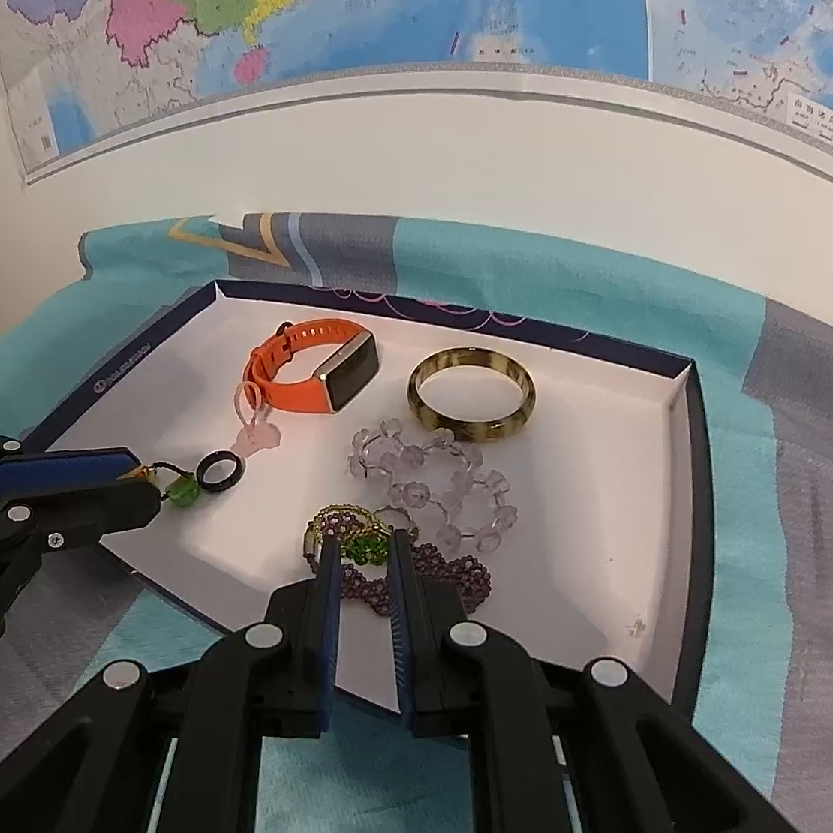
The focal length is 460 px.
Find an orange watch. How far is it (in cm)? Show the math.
Location: (351, 368)
Opposite edges: (246, 366), (378, 366)
Apparent size = 378 − 246 = 132 px
True size ≈ 6.8 cm
Distance from the camera = focal length × true size / apparent size = 460 × 6.8 / 132 = 23.7 cm
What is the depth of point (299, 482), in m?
0.20
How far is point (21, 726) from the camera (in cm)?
11.9
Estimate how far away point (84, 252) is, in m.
0.47
